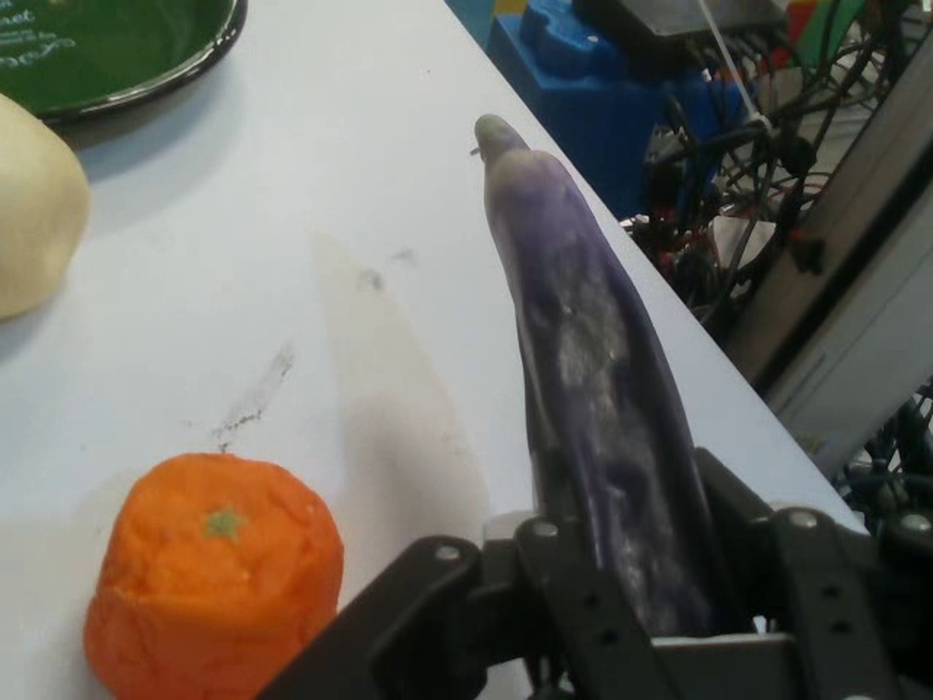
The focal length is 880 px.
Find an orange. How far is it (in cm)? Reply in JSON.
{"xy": [216, 589], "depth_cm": 19.7}
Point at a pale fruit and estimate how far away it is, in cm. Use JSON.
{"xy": [31, 197], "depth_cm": 25.9}
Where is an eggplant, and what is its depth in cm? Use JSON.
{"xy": [589, 366], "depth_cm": 18.0}
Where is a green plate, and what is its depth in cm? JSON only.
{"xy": [131, 64], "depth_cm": 39.2}
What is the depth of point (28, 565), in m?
0.239
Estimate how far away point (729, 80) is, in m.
1.001
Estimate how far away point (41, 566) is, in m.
0.240
